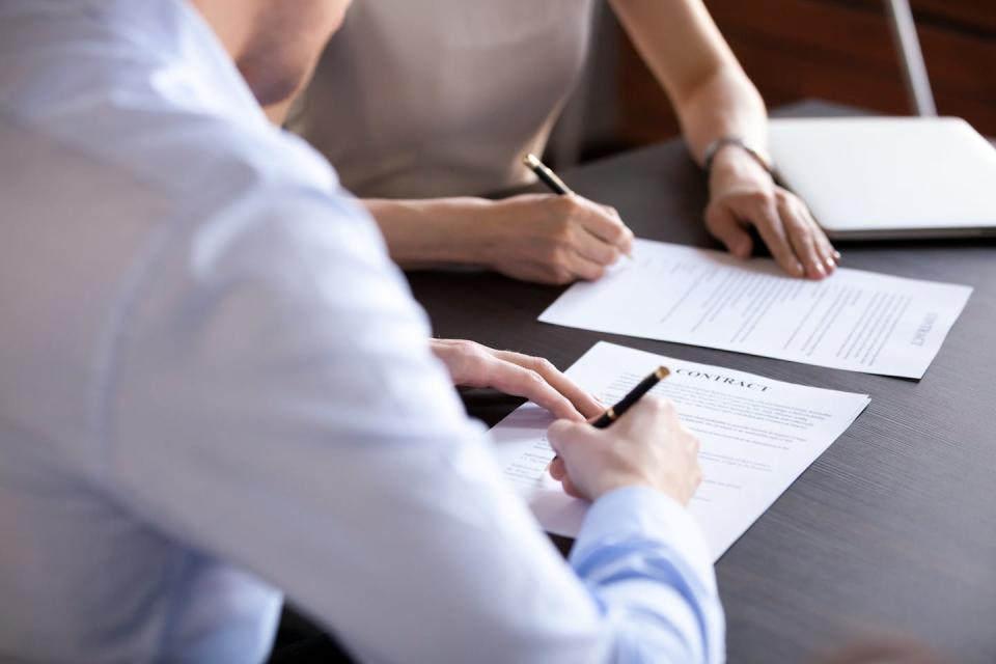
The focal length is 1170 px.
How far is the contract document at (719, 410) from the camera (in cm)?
99.4
